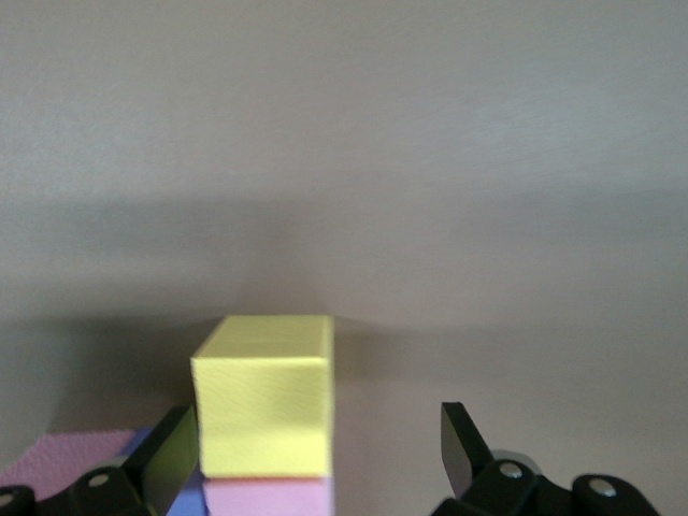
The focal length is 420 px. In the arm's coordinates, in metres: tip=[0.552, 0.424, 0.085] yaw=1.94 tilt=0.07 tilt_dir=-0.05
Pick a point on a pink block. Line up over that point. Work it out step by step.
Pink block: at (238, 497)
Spot straight below the gripper: (322, 390)
Gap right in the image: about -0.040 m
Gap up in the image: about -0.054 m
Image right, in the arm's axes = (cos(yaw), sin(yaw)) = (cos(1.94), sin(1.94)) = (-0.361, 0.933)
Image up, in the arm's axes = (-sin(yaw), cos(yaw)) = (-0.933, -0.361)
Move = gap right * image right + gap up * image up = -0.040 * (-0.361, 0.933) + (-0.054) * (-0.933, -0.361) = (0.065, -0.018) m
Target = tip + move = (0.552, 0.424) + (0.065, -0.018) = (0.617, 0.406) m
Distance to move = sqrt(0.065^2 + (-0.018)^2) = 0.067 m
Lined up before moving (within 0.02 m)? 0.067 >= 0.02, so no
